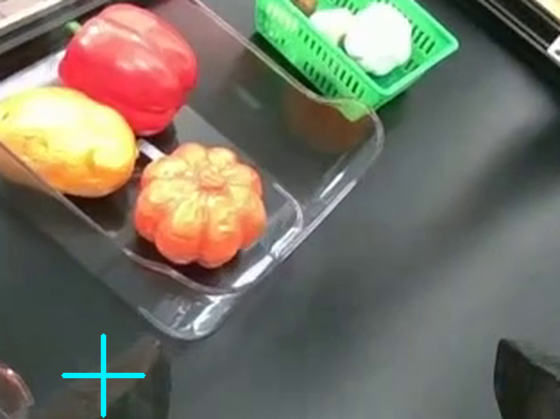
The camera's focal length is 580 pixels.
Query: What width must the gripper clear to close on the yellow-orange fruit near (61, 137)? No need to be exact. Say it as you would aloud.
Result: Six centimetres
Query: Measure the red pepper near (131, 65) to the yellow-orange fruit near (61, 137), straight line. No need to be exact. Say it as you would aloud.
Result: Seven centimetres
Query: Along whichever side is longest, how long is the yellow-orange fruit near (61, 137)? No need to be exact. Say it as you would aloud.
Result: Eight centimetres
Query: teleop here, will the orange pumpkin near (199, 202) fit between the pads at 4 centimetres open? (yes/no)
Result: No
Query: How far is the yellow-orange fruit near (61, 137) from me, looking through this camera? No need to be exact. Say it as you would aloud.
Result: Thirty-four centimetres
